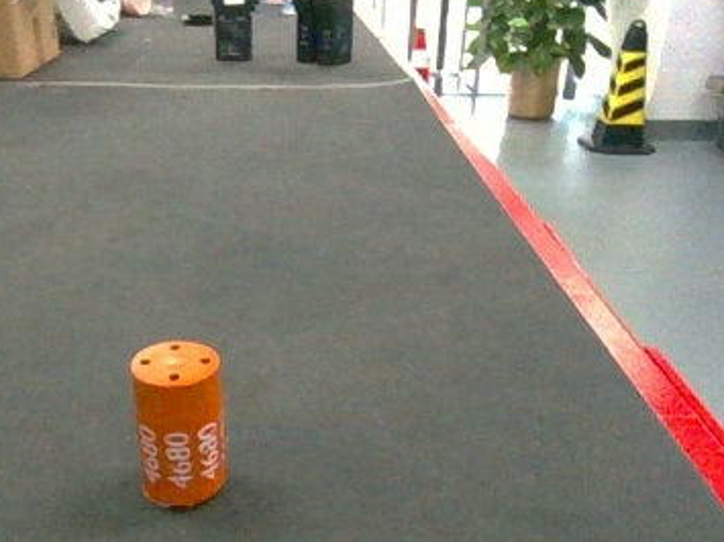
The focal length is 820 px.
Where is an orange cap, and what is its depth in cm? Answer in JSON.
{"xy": [178, 422], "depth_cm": 39.8}
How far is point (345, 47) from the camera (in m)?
1.646
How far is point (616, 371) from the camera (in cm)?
55.8
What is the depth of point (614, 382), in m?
0.544
